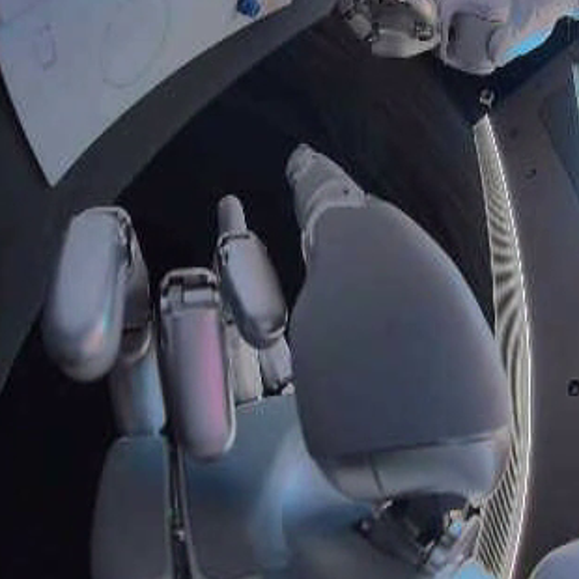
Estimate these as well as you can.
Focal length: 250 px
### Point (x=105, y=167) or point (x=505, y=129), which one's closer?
point (x=105, y=167)

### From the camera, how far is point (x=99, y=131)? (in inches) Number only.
6.0

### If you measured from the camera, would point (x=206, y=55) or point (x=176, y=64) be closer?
point (x=176, y=64)

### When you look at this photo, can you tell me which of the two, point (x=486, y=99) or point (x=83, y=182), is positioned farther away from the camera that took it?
point (x=486, y=99)

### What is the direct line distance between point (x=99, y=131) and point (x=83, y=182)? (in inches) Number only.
1.9

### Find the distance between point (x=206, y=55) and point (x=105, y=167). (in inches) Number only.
6.0

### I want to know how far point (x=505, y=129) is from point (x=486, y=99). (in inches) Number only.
14.0

